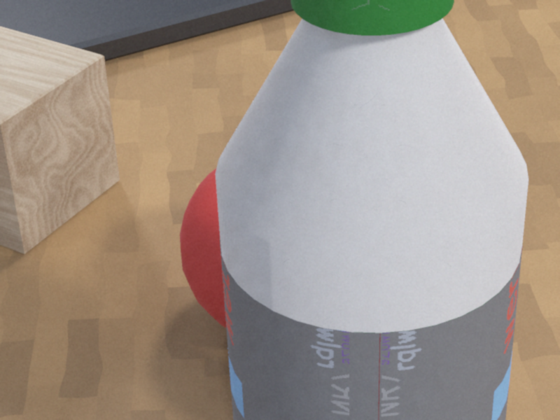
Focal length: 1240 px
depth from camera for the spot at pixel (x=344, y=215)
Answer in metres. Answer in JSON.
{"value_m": 0.223}
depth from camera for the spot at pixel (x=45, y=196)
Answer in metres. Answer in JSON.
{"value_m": 0.424}
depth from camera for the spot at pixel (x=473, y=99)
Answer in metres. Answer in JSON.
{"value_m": 0.231}
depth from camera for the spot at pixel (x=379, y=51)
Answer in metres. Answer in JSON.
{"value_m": 0.220}
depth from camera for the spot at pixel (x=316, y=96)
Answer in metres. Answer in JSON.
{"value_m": 0.224}
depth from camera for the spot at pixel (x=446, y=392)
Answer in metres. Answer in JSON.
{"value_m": 0.246}
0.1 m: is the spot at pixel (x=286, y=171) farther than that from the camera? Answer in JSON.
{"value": true}
